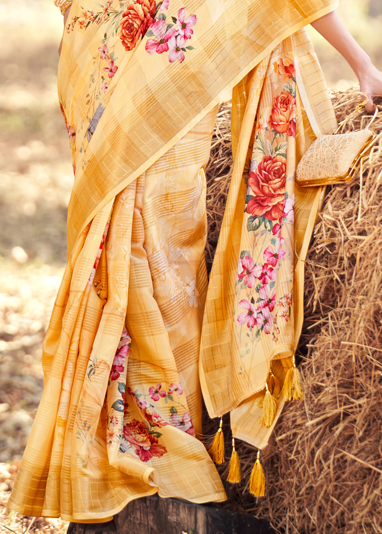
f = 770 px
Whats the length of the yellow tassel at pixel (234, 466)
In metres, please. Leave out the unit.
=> 0.09
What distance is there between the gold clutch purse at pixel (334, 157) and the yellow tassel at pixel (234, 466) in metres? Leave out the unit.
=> 0.65
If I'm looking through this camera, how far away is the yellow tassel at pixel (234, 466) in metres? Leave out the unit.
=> 1.56
